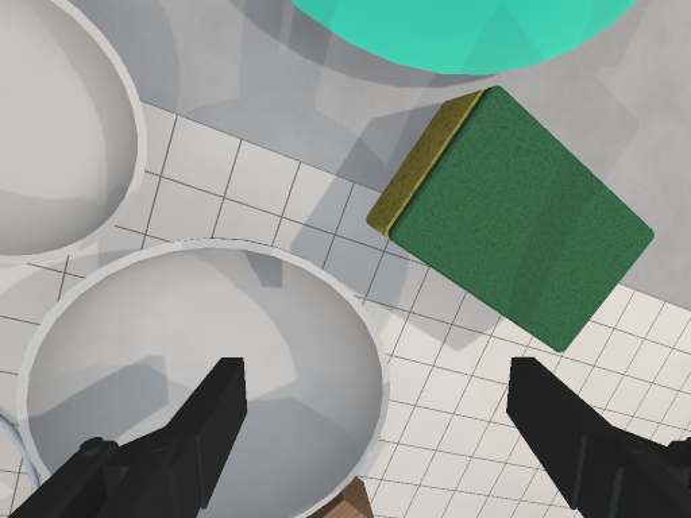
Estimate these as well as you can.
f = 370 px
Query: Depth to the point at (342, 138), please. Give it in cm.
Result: approx. 15.7 centimeters
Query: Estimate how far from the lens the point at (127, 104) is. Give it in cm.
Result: approx. 12.6 centimeters
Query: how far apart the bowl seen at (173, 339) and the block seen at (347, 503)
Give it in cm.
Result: approx. 11.4 centimeters
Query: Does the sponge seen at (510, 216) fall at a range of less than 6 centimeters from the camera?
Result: no
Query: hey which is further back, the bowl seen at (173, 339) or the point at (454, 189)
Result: the bowl seen at (173, 339)
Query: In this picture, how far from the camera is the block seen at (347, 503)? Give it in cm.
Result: approx. 17.8 centimeters
